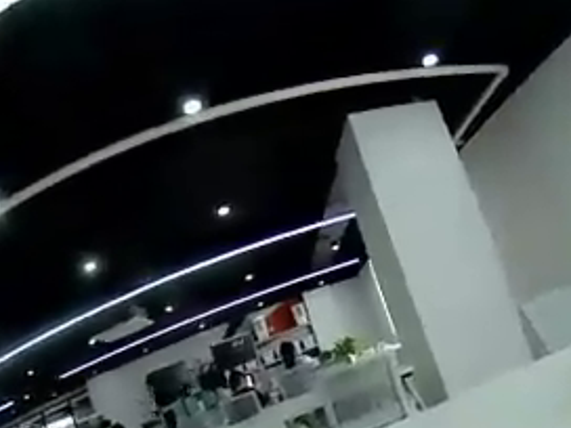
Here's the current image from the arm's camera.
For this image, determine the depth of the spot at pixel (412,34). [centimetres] Depth: 268 centimetres.
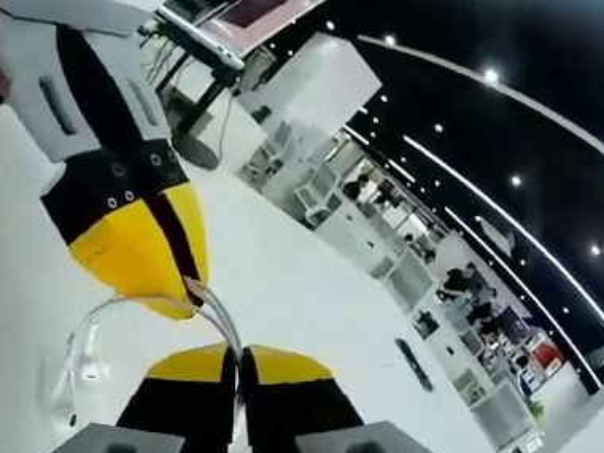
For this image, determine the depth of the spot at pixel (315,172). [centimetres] Depth: 388 centimetres.
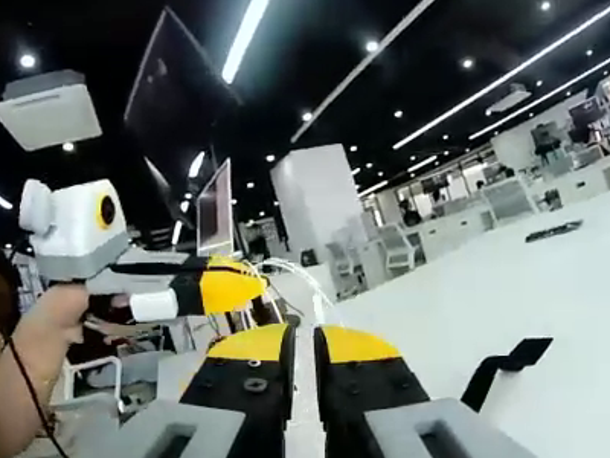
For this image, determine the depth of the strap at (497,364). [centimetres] Depth: 20 centimetres.
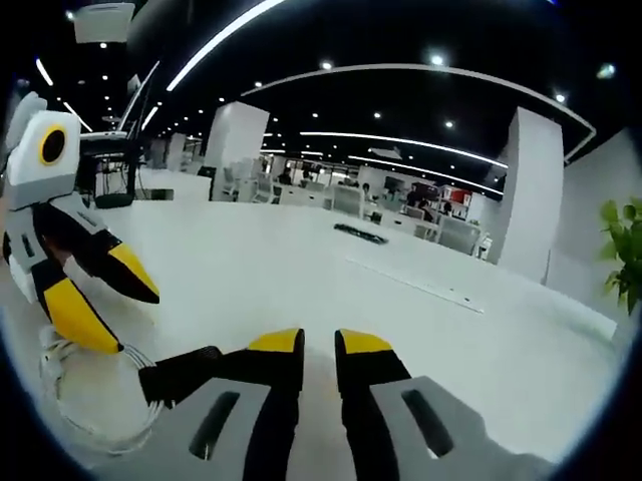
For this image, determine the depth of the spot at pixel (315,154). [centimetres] Depth: 516 centimetres.
